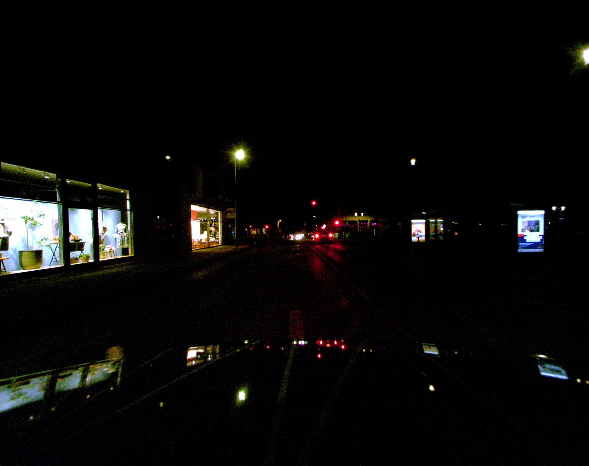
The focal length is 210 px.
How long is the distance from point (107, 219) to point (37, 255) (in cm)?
324

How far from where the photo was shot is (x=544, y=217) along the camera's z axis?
9307 mm

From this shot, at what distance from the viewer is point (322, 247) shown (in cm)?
1965

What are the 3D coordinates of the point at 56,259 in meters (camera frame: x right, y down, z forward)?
(-8.99, 0.92, 7.79)

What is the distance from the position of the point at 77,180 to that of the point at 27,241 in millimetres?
2555

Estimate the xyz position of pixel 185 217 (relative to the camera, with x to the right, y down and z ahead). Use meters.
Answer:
(-7.83, -1.24, 14.71)

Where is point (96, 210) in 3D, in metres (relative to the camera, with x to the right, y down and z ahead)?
(-8.13, -1.03, 8.43)

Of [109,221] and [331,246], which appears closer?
[109,221]

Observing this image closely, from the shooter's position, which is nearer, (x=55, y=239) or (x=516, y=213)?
(x=55, y=239)

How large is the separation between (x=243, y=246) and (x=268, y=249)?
4853 millimetres

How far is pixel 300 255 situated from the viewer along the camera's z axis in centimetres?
1363

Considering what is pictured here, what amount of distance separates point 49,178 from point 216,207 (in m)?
11.3

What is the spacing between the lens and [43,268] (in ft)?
24.3

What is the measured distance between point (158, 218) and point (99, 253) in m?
5.79

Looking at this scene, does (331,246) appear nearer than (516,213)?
No

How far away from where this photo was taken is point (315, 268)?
9.10 meters

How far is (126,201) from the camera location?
10.0 m

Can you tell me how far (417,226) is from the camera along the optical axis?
58.0 feet

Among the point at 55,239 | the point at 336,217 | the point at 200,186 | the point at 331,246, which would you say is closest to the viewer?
the point at 55,239

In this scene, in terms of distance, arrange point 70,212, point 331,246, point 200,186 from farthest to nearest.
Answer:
1. point 331,246
2. point 200,186
3. point 70,212

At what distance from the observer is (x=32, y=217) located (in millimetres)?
6824

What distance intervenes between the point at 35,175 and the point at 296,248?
1578 centimetres

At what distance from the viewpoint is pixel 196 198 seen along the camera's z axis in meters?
16.5
